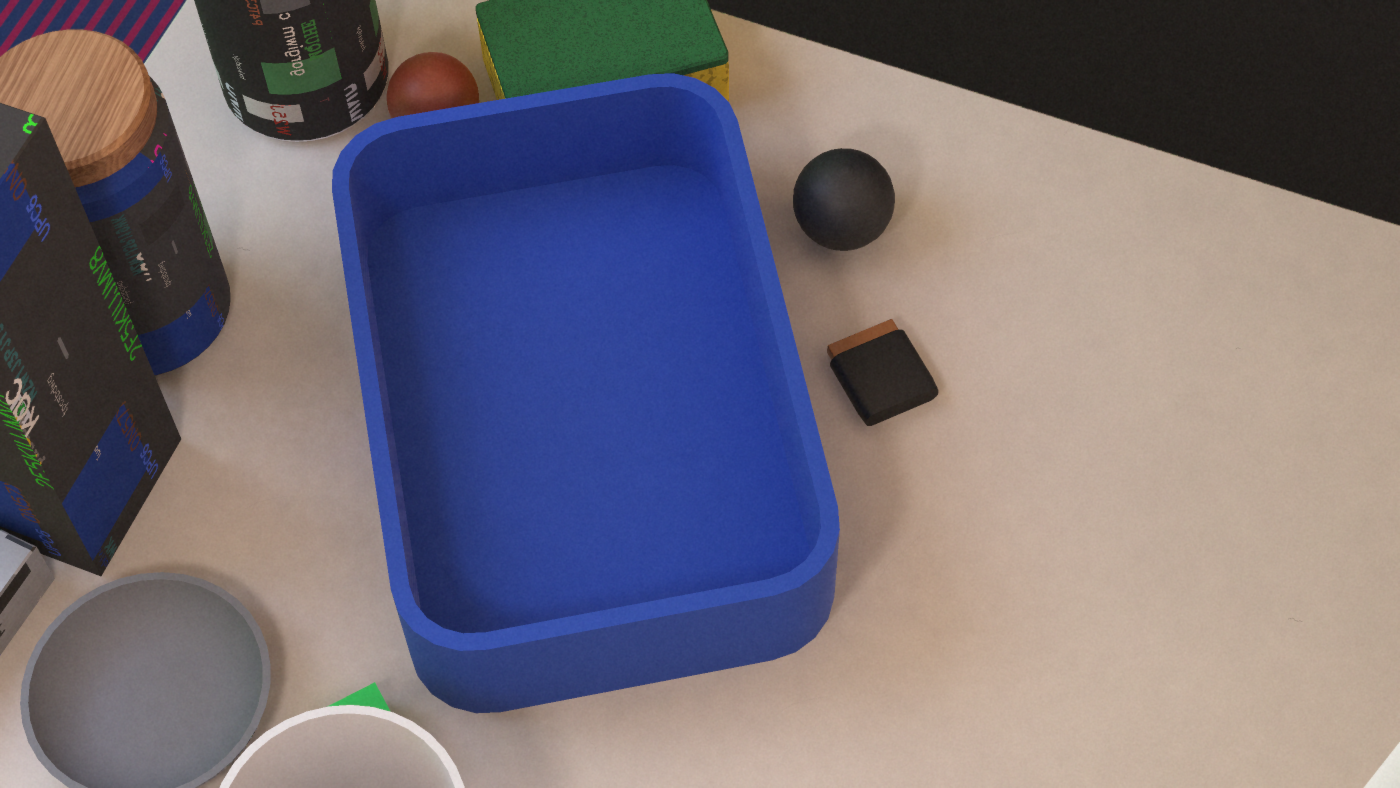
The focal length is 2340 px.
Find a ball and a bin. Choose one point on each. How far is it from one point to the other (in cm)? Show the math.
Ball: pixel (843, 199), depth ≈ 95.9 cm
Bin: pixel (581, 394), depth ≈ 95.6 cm
Gap in the image plane ≈ 13.4 cm
Depth gap = 95.9 - 95.6 = 0.3 cm
Distance = √(gap in the image plane² + depth gap²) = √(13.4² + 0.3²) = 13.4 cm
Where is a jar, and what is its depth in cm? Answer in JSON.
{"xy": [128, 184], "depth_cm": 85.8}
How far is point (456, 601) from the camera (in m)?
0.910
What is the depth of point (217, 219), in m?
1.006
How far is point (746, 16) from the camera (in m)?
1.487
